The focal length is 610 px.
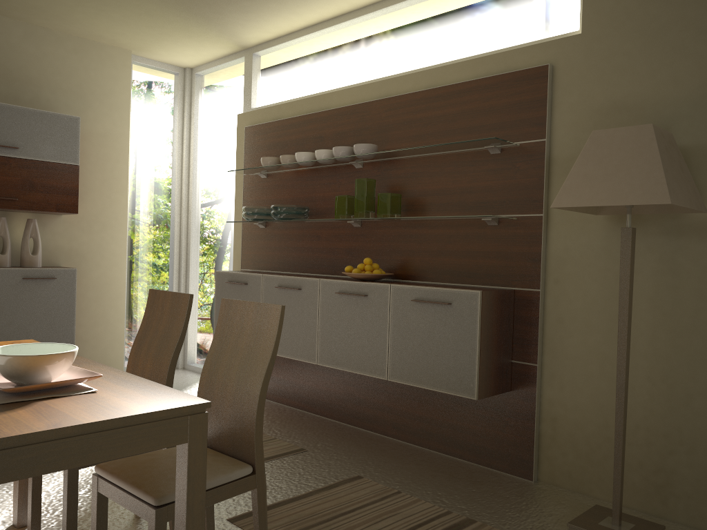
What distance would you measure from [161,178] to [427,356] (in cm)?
370

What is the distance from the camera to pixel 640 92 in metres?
2.98

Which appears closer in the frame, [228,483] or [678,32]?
[228,483]

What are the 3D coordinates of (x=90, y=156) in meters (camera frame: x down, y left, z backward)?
(-0.95, 2.30, -5.36)

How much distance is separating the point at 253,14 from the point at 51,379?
3652 mm

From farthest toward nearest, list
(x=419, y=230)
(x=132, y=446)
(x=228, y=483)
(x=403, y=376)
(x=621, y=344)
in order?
(x=419, y=230)
(x=403, y=376)
(x=621, y=344)
(x=228, y=483)
(x=132, y=446)

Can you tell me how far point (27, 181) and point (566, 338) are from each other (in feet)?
13.2

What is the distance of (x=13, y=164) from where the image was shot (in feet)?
15.1

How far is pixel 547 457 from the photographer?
130 inches

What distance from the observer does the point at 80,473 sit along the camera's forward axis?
3.24 m

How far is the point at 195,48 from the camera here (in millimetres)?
5475

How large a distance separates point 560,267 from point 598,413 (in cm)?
77

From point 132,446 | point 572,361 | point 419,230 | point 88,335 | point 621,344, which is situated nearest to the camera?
point 132,446

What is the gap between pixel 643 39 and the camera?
2.98m

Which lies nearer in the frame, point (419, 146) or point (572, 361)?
point (572, 361)

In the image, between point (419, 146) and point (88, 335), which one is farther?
point (88, 335)

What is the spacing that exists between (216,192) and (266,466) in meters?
3.08

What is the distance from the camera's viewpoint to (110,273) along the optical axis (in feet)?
18.1

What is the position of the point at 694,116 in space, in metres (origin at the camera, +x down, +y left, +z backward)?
(-0.68, -1.57, -2.82)

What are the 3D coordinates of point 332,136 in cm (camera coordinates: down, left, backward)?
(-94, 15, -445)

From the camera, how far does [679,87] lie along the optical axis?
9.39ft

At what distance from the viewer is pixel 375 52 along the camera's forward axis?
4.38m

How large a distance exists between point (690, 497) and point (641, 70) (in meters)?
2.03
